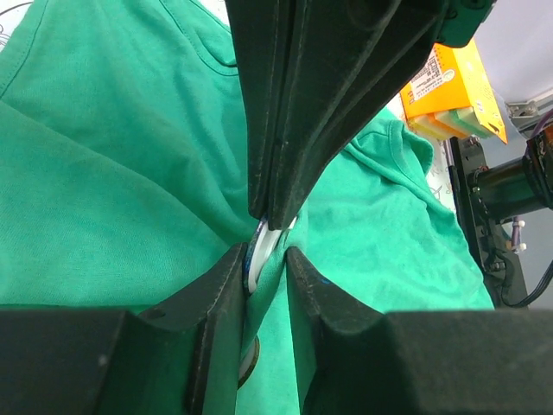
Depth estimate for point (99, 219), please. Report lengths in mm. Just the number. 134
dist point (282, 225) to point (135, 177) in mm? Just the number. 71
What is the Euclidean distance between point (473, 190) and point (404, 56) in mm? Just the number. 348
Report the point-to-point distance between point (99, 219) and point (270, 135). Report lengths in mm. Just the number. 82
